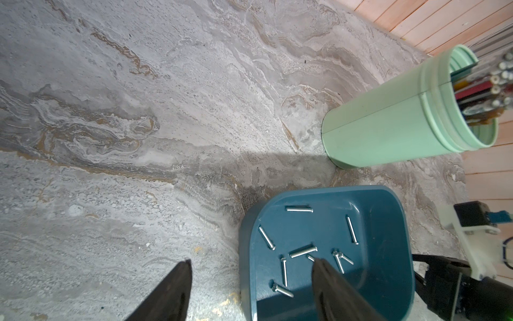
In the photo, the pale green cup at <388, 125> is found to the right of the gripper.
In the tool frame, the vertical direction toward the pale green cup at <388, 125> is up.
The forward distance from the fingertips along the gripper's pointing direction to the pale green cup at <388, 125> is 5.5in.
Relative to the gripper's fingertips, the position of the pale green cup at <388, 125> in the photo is higher.
